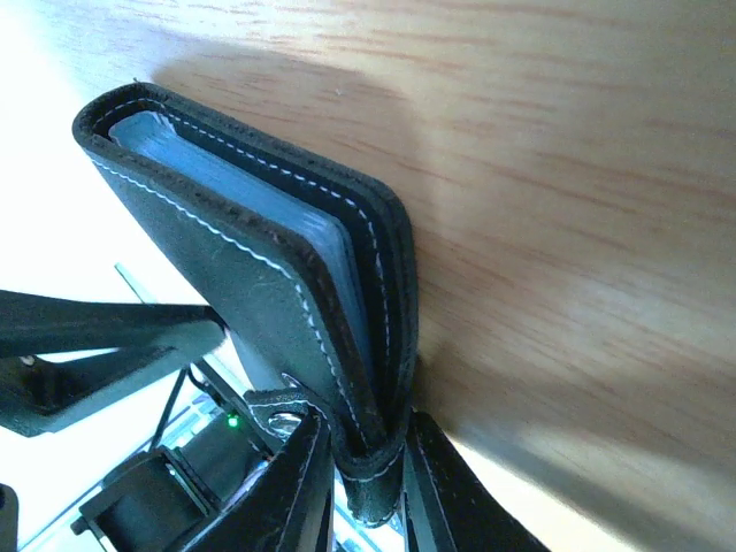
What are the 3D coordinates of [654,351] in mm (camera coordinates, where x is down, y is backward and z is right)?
(7, -39, 26)

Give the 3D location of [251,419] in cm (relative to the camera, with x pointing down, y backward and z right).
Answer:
(13.2, -40.5, -10.2)

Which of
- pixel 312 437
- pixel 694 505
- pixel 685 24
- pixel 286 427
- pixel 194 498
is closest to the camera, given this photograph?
pixel 685 24

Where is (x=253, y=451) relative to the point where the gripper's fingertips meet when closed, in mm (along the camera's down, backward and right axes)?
(126, -309, -100)

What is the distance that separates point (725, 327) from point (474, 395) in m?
0.04

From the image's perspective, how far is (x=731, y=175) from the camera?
0.087ft

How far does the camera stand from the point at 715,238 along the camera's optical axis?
1.16 inches

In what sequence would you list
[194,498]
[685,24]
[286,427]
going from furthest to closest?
1. [194,498]
2. [286,427]
3. [685,24]

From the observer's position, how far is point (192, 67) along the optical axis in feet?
0.22

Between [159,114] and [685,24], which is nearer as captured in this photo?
[685,24]

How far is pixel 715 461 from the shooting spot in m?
0.04

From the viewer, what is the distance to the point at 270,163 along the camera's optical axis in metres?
0.06

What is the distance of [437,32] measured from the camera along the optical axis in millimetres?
35

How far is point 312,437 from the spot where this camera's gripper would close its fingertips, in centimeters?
2.0

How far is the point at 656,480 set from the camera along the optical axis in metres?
0.05

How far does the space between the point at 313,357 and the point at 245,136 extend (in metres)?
0.03

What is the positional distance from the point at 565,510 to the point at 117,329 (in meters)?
0.11

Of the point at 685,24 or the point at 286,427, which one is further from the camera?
the point at 286,427

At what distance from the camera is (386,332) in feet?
0.21

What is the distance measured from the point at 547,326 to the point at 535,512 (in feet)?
0.19

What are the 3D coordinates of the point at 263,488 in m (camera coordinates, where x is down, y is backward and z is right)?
(0.030, -0.062, -0.014)

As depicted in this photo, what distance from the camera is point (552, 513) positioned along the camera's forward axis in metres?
0.08

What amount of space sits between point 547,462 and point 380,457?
0.086 feet

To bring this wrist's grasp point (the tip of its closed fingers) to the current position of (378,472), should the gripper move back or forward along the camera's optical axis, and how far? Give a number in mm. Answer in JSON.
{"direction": "back", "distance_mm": 19}

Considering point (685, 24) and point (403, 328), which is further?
point (403, 328)

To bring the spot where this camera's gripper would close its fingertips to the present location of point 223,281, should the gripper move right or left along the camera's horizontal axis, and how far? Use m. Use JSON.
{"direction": "left", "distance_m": 0.025}

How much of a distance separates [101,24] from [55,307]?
70 mm
